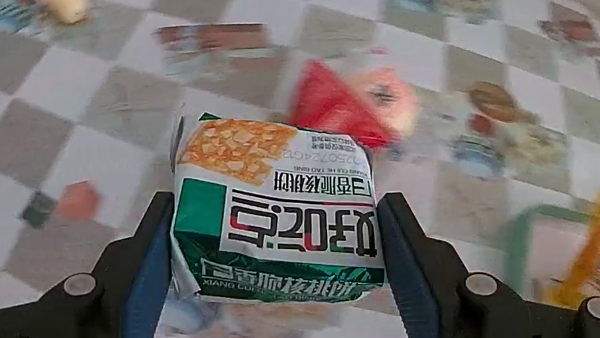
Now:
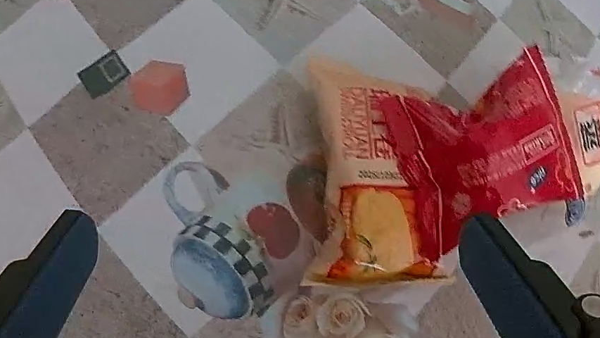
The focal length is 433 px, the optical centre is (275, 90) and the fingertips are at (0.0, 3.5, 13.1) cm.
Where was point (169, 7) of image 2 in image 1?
[62, 144]
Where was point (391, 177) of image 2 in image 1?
[251, 189]
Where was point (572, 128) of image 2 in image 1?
[369, 98]
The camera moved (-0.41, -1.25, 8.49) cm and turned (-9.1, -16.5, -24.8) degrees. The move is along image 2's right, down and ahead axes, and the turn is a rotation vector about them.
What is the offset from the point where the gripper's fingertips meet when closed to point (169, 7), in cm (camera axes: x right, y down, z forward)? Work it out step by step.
In image 1: (62, 144)
Lens distortion: too large to triangulate
Depth by eye ~ 23.3 cm
Right of the camera ~ -5.9 cm
Down from the camera ~ -4.6 cm
Offset = (right, down, depth) - fingertips = (-5.9, -4.6, 23.3) - (0.0, 3.5, 13.1) = (-5.9, -8.1, 10.2) cm
Between the fingers? no
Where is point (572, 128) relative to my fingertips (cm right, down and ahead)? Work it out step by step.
In image 1: (369, 98)
Lens distortion: too large to triangulate
Depth by eye ~ 16.8 cm
Right of the camera ~ 14.0 cm
Down from the camera ~ 1.8 cm
Offset = (right, down, depth) - fingertips = (14.0, 1.8, 16.8) - (0.0, 3.5, 13.1) = (14.0, -1.7, 3.7) cm
Between the fingers? no
